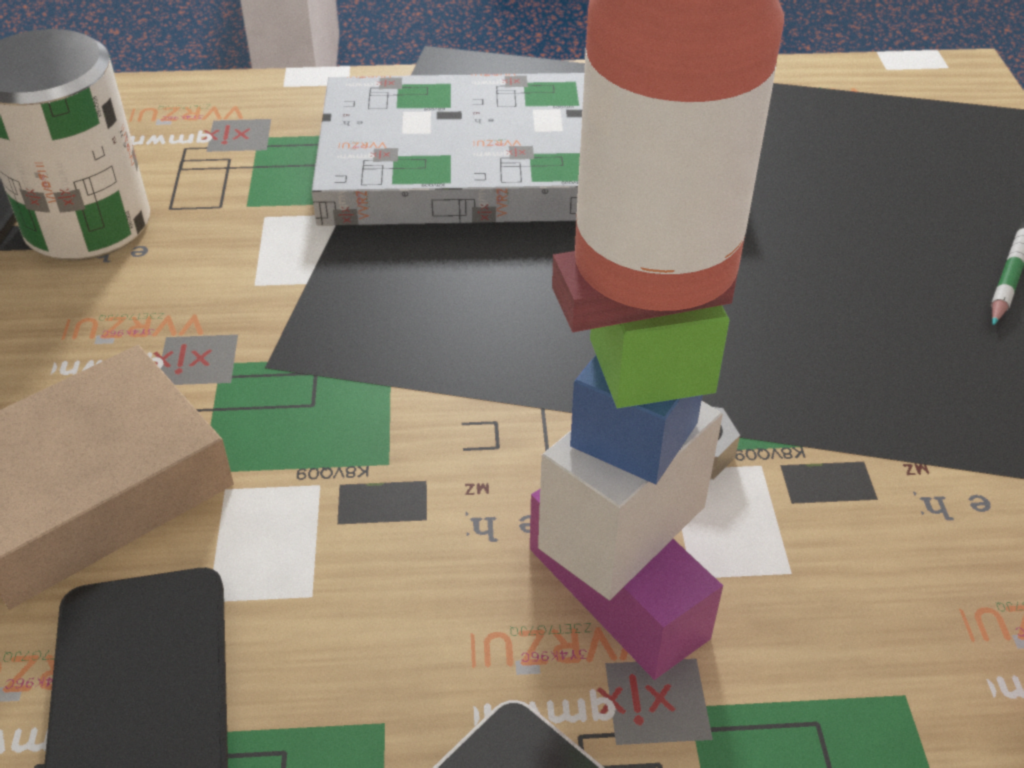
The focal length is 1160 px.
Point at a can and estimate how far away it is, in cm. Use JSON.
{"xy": [67, 147], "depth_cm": 61.8}
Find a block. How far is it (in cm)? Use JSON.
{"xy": [620, 507], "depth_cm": 42.1}
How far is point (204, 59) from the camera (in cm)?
216.5
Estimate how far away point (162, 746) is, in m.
0.451
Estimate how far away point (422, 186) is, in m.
0.681
